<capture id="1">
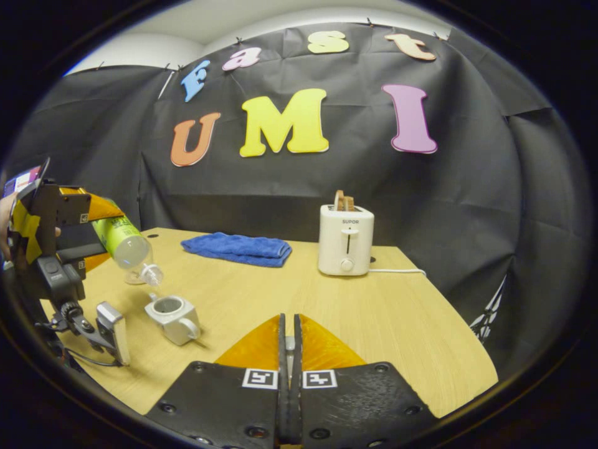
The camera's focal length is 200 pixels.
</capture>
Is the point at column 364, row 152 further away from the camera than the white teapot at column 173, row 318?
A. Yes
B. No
A.
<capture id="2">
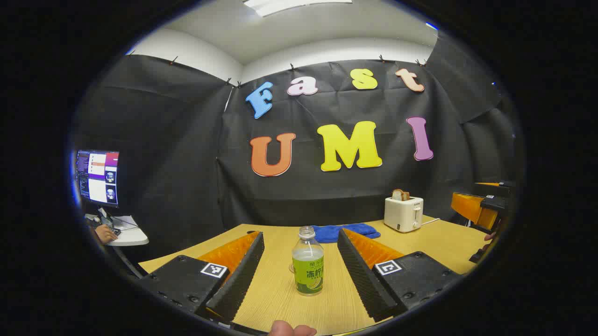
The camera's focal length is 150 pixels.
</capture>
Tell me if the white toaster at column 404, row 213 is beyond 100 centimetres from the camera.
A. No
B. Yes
A.
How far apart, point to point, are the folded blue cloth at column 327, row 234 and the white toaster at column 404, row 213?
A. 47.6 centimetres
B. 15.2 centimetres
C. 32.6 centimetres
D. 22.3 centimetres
C.
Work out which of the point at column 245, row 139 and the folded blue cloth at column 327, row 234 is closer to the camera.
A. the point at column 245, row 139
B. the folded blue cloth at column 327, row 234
B.
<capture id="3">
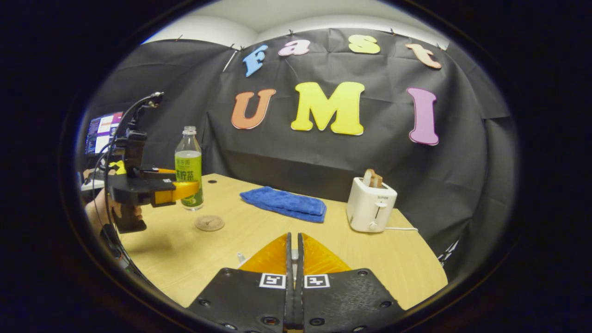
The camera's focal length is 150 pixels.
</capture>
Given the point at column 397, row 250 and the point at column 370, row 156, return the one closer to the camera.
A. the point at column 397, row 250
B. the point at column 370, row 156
A.
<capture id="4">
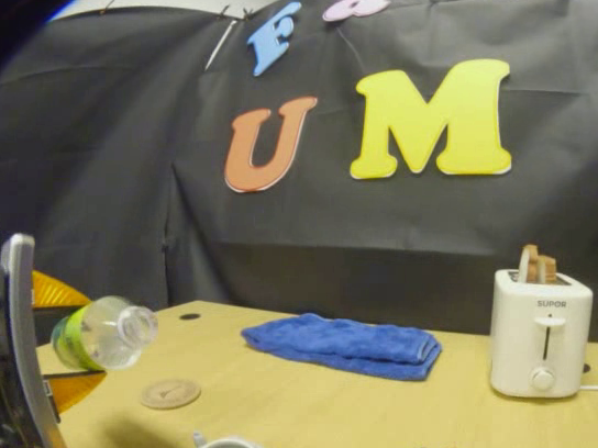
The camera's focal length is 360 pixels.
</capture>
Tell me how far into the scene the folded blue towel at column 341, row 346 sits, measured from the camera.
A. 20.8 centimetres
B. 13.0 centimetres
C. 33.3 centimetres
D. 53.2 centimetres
D.
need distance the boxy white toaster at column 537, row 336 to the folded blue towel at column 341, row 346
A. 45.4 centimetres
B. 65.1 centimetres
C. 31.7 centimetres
C.
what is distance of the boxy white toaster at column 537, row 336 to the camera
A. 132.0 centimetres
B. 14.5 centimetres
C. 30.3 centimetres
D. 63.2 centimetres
C.
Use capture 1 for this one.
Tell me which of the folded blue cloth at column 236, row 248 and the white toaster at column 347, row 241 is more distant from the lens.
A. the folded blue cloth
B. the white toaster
A.
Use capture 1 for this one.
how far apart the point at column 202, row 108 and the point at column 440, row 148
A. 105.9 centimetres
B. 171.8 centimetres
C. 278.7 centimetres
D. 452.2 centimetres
A.
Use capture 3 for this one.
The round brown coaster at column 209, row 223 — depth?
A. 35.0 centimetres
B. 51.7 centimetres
A.
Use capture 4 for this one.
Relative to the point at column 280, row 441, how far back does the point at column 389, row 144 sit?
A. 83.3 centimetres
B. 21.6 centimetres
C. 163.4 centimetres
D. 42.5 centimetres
D.
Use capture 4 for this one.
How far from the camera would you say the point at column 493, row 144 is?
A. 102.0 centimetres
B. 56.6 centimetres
B.
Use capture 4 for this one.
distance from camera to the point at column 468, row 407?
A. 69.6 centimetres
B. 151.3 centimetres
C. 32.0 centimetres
C.
